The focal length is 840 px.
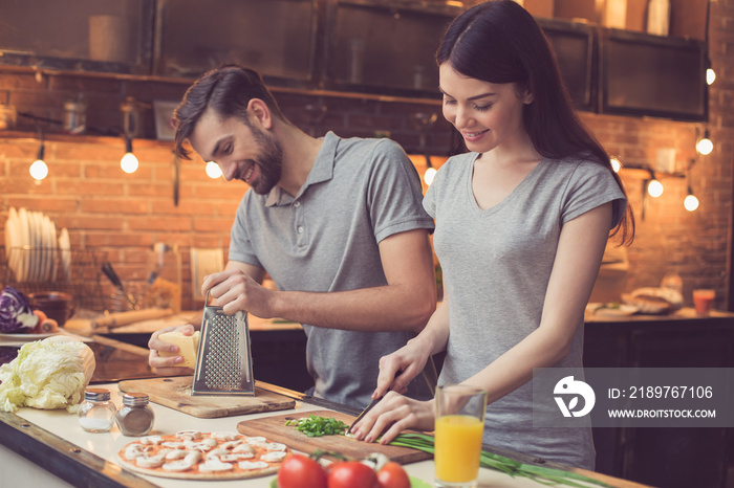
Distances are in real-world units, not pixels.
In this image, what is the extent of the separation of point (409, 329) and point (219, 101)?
0.77 meters

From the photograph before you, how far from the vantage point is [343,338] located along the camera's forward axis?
2131 millimetres

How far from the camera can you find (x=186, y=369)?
215cm

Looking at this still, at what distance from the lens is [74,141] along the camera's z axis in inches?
148

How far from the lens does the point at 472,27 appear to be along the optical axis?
1606 millimetres

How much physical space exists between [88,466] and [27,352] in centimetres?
54

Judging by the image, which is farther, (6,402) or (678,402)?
(678,402)

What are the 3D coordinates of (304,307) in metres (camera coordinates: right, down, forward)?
(-0.15, 0.15, 1.96)

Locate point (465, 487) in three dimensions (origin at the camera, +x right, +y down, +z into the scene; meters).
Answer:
(0.13, 0.32, 1.11)

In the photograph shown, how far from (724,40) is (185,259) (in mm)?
3650

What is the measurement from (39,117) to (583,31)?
9.20 feet

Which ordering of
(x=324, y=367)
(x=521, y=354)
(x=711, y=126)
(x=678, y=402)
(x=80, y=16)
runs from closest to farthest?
(x=521, y=354) < (x=324, y=367) < (x=80, y=16) < (x=678, y=402) < (x=711, y=126)

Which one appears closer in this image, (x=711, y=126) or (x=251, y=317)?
(x=251, y=317)

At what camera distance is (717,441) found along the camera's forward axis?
415cm

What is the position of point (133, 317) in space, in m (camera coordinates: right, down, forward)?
(-0.95, 0.30, 3.40)

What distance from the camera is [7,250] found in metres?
3.54

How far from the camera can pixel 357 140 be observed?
2.26 metres

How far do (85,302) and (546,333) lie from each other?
2800 millimetres

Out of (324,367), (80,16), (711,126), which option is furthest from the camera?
(711,126)

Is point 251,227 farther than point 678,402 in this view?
No

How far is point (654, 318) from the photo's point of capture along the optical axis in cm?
409

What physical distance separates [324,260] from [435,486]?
104 centimetres

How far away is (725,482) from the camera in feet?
13.7
